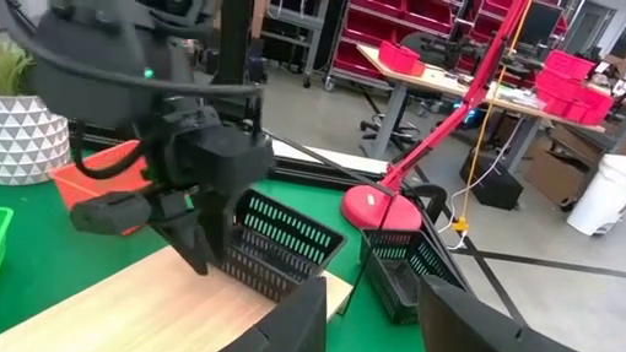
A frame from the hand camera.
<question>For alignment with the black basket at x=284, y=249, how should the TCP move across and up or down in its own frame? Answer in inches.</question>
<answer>2.8 inches left, then 5.7 inches down.</answer>
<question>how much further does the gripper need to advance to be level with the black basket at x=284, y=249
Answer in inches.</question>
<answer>About 13.5 inches.</answer>
